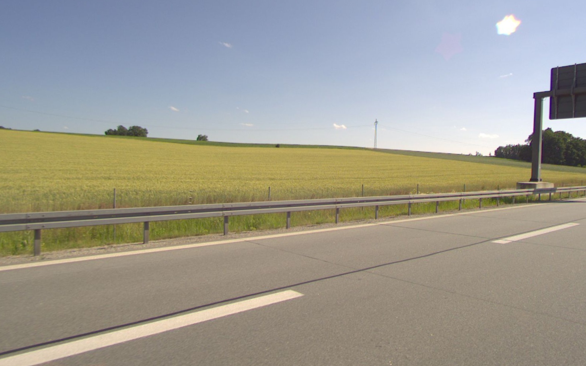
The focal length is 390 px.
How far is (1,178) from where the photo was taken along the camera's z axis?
87.4 ft

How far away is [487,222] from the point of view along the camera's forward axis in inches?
484

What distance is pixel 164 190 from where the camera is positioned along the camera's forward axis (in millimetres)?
26207

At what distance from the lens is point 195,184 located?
3003 centimetres

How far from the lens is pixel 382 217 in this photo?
15064 mm

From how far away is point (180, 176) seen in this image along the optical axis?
36.7m

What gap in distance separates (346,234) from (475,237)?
3.11 m

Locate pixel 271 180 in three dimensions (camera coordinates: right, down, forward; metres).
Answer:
(-2.07, -0.20, 39.17)

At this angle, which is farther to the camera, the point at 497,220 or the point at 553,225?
the point at 497,220

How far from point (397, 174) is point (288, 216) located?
44931 mm

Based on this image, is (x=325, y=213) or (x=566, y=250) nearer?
(x=566, y=250)

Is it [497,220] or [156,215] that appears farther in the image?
[497,220]

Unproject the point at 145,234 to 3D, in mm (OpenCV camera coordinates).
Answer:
(-3684, 1254, 10086)

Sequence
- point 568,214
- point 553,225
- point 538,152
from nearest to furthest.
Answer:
point 553,225 → point 568,214 → point 538,152

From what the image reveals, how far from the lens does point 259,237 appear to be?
9.45 meters

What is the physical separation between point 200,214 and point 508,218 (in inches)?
412

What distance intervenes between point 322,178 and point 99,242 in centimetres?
3693

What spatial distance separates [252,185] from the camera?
108ft

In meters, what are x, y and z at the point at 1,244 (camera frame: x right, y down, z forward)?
(-6.39, 1.30, 8.97)

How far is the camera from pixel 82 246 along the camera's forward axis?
30.3 feet

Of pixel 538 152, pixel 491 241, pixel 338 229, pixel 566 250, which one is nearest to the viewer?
pixel 566 250

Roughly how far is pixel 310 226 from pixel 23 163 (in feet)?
138

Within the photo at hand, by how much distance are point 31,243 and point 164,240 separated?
9.50 ft
